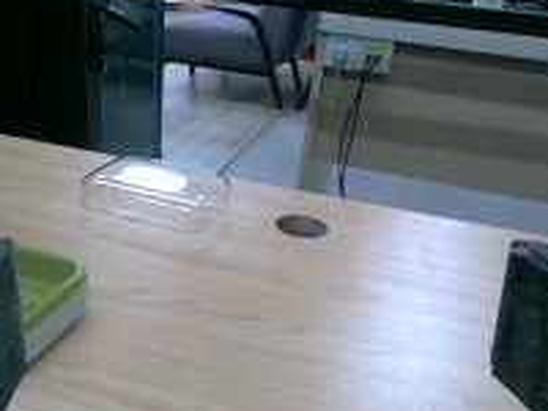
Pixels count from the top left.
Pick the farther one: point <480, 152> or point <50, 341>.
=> Point <480, 152>.
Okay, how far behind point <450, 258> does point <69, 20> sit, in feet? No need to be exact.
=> Around 3 ft.
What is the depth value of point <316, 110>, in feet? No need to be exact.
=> Around 5 ft.
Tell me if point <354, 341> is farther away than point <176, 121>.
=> No.
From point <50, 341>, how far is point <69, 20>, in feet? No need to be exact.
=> Around 4 ft.
